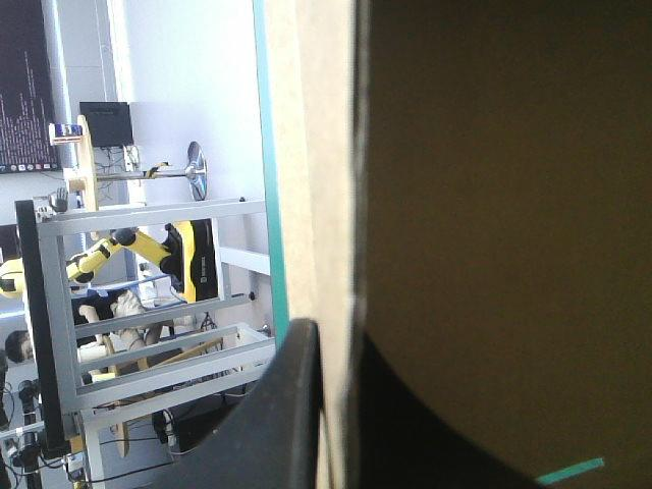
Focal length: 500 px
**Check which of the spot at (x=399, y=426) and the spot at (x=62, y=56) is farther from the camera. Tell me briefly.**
the spot at (x=62, y=56)

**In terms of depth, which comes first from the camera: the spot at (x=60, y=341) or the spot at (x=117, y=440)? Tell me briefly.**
The spot at (x=60, y=341), by the look of it.

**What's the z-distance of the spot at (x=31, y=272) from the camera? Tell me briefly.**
1.83 m or so.

